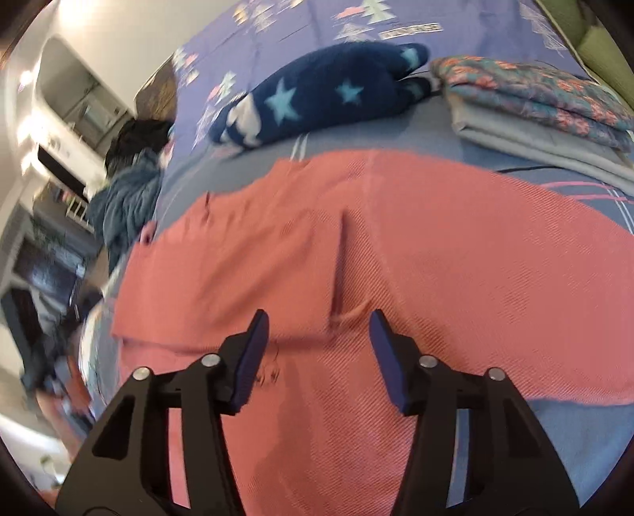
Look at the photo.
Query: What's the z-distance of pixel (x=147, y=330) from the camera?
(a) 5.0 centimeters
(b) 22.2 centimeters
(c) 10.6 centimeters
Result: (b)
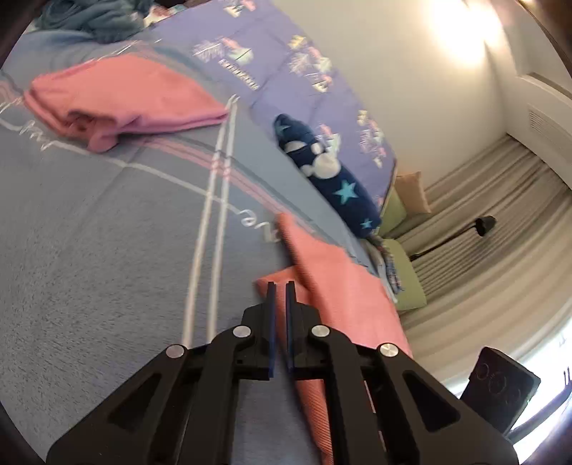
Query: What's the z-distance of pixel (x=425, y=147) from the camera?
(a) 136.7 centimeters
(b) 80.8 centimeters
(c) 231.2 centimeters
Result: (a)
